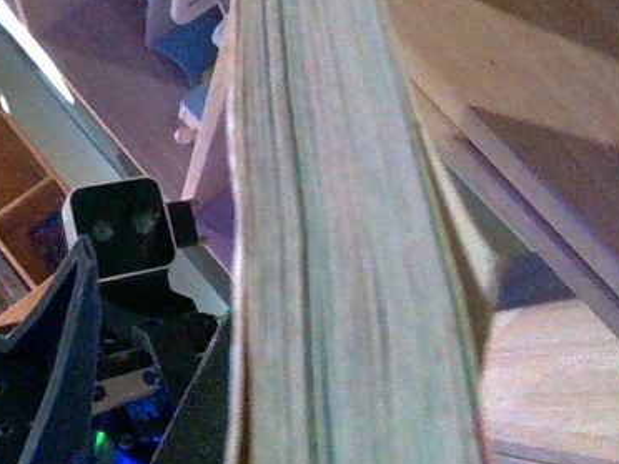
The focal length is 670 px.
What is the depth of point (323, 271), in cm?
6.6
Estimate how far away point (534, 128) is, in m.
0.281
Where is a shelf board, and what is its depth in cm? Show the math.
Location: (128, 87)
Edges: (98, 120), (177, 68)
Size in the image = √((177 − 98)² + (120 − 68)²) = 95 px
True size ≈ 13.6 cm
Depth = focal length × true size ÷ size in the image = 670 × 13.6 ÷ 95 = 95.9 cm
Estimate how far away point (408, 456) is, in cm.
5.9
